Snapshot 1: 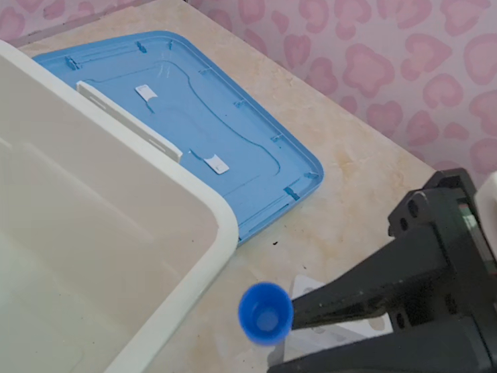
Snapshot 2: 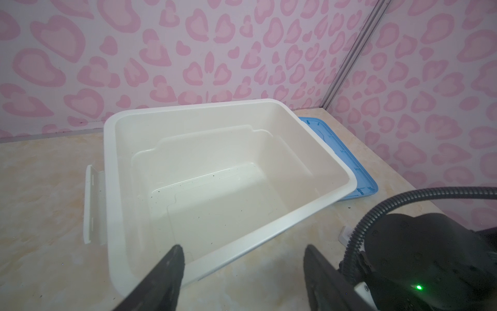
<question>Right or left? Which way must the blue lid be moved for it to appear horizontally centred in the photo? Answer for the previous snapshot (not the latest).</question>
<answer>right</answer>
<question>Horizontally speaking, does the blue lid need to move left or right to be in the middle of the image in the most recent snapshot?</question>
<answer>left</answer>
